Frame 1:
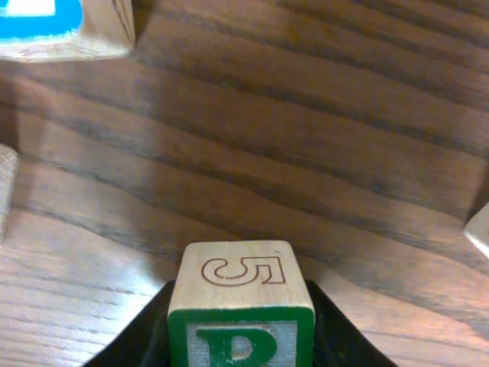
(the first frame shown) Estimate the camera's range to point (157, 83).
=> 82 mm
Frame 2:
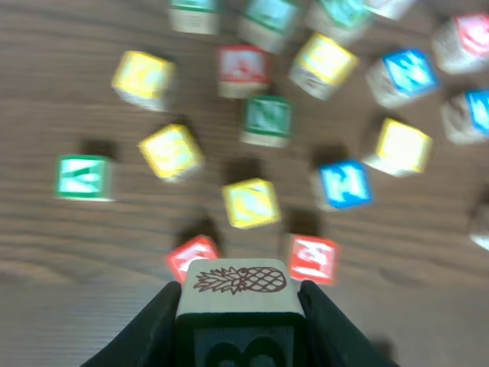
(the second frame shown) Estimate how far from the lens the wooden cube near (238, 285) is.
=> 86 mm
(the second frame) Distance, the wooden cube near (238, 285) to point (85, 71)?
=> 251 mm
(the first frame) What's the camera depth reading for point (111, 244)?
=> 94 mm
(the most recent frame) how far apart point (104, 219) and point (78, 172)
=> 45 mm
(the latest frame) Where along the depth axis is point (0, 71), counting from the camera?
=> 261 mm
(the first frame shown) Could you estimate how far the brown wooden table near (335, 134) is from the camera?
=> 88 mm
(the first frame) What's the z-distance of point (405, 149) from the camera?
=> 90 mm
